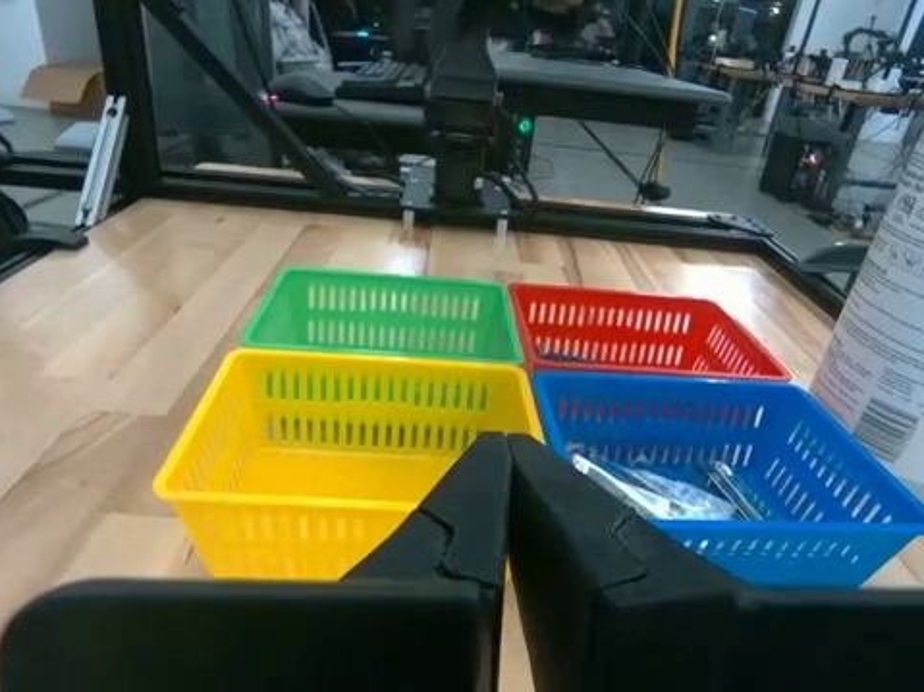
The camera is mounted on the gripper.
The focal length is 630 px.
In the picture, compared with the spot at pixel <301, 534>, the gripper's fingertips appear higher.
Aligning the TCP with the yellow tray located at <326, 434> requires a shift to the left.
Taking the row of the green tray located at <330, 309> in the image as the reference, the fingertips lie below it.
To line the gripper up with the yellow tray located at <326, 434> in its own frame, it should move 3.2 in to the left and 4.2 in down.
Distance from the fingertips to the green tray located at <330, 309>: 13.3 in.
